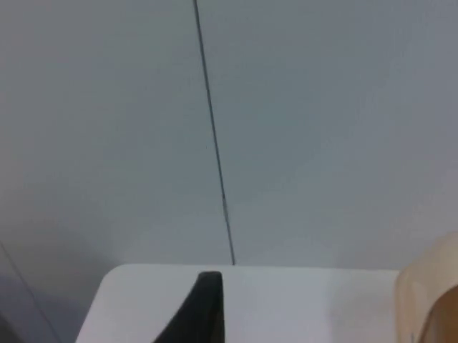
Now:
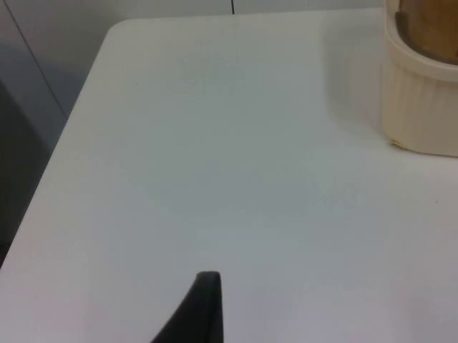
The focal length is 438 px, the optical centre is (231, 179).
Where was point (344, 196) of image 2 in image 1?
out of view
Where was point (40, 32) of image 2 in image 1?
[35, 271]
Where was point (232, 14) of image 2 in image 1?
[233, 265]
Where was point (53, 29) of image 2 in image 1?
[48, 269]
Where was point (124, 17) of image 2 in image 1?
[122, 263]
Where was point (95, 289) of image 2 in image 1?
out of view
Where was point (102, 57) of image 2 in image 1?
[91, 320]
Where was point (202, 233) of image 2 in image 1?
out of view
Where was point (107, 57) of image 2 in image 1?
[97, 321]
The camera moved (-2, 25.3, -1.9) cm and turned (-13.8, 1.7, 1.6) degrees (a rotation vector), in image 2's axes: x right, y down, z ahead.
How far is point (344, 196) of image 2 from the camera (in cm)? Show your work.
In image 1: out of view, so can't triangulate
Depth ≈ 48.8 cm
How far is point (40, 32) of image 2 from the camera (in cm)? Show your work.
In image 1: (35, 271)
Lens distortion: small
Without the rotation = (35, 271) rotated by (13.8, -1.7, -1.6) degrees = (25, 170)
Disparity in y = 170 - 32 = 138 px
Pixels from centre = 170 - 179 = -9 px
Depth = (focal length * move down - pixels from centre * move ahead) / disparity = (438 * 25.3 - (-9) * (-1.9)) / 138 = (11081.4 - 17.1) / 138 = 11064.3 / 138 = 80.2 cm
